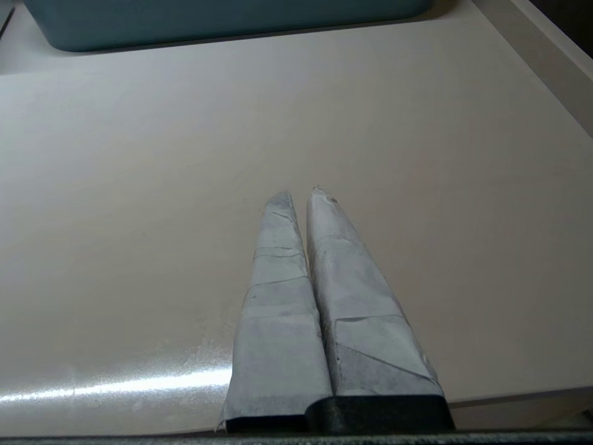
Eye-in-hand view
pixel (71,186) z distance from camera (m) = 0.27
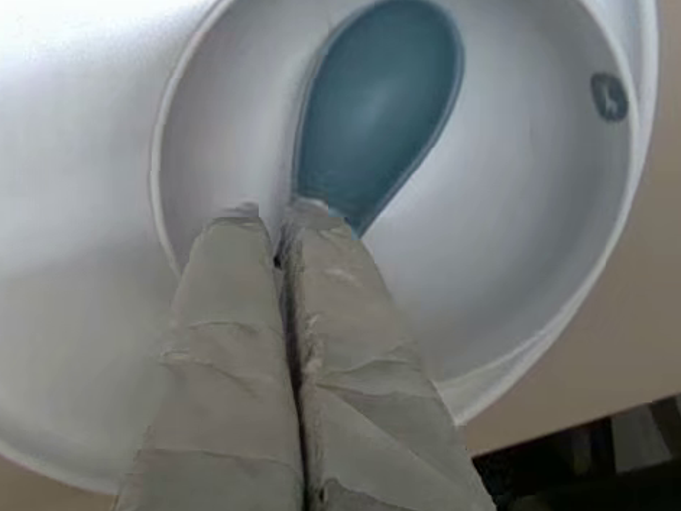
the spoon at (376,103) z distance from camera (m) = 0.25
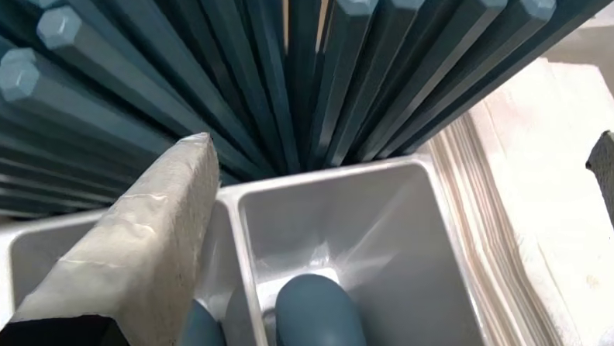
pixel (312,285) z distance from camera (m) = 0.24
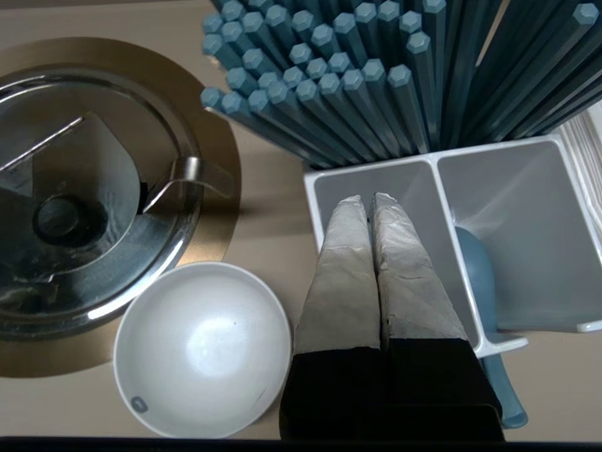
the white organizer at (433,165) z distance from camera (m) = 0.21
